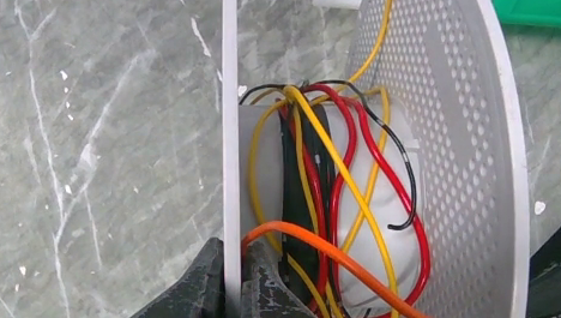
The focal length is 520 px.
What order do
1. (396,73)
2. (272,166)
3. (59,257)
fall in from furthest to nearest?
(59,257)
(396,73)
(272,166)

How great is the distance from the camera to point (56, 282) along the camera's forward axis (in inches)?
14.40

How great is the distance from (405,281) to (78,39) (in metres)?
0.306

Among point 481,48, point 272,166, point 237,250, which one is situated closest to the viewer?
point 237,250

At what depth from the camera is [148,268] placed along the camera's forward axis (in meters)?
0.372

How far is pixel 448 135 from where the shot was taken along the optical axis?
15.2 centimetres

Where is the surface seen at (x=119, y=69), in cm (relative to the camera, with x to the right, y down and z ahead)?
(-11.8, -6.5, 37.7)

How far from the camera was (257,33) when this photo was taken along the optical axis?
38.7 centimetres

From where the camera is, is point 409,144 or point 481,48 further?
point 409,144

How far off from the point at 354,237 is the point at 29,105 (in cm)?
29.6

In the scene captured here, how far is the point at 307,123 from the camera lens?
174 mm

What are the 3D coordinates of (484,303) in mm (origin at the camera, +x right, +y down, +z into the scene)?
(50, 35, 127)

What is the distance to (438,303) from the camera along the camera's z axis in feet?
0.500

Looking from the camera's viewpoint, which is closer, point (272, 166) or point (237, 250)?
point (237, 250)

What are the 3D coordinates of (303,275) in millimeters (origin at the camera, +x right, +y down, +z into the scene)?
(8, 39, 172)

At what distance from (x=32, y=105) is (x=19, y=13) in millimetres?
67

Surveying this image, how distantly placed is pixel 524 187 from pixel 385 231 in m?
0.057

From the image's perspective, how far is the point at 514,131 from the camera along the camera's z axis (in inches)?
4.76

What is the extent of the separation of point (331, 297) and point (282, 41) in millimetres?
254

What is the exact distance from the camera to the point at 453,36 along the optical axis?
0.152 metres

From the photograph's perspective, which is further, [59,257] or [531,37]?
[531,37]

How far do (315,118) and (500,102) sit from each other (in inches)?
2.46

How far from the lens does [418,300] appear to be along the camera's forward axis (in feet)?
0.544
